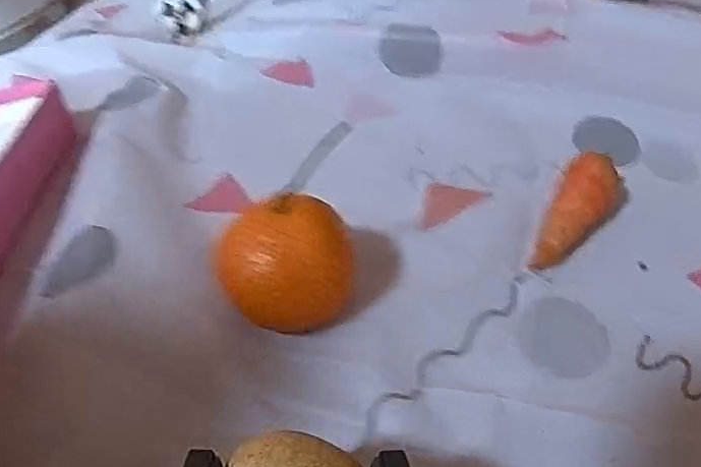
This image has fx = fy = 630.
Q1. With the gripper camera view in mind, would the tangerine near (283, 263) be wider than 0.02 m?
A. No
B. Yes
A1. B. Yes

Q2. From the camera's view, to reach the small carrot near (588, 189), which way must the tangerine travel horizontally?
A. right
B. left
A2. A. right

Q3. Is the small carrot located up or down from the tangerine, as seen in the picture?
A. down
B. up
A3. B. up

